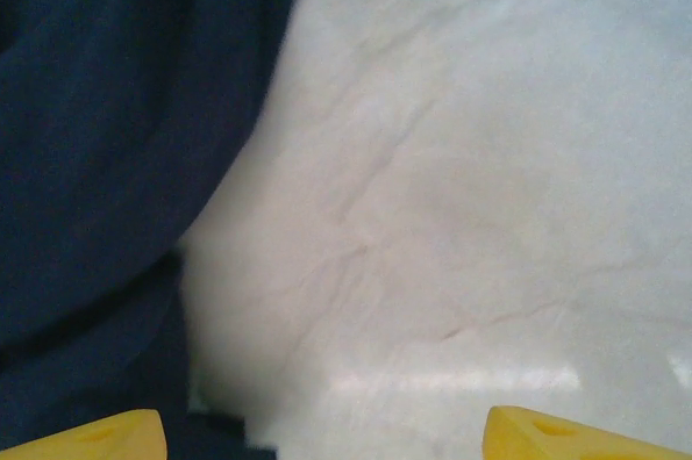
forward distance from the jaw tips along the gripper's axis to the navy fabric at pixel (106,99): 12 centimetres.
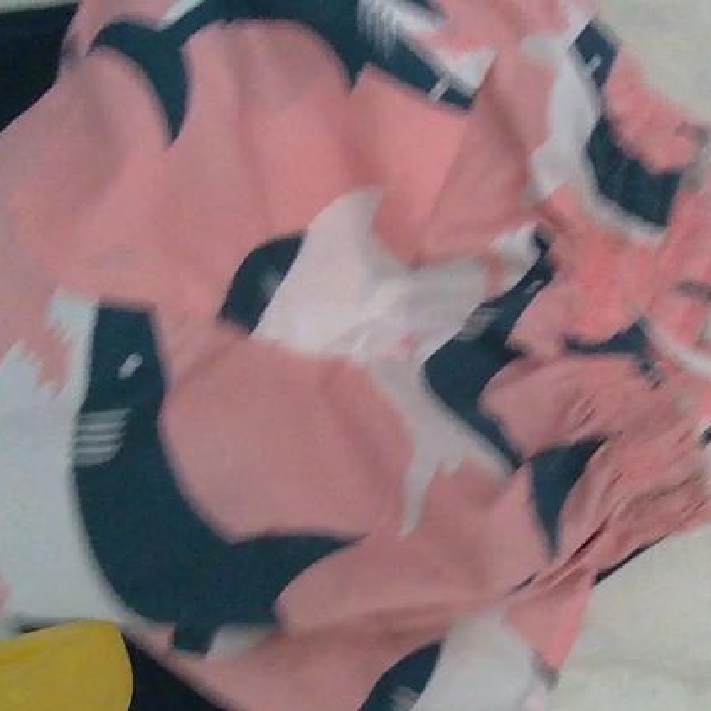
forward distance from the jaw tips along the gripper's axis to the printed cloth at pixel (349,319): 14 centimetres.
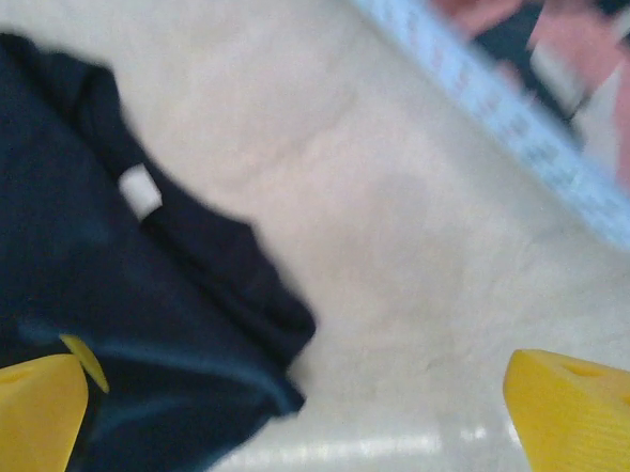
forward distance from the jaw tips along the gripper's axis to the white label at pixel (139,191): 17 centimetres.
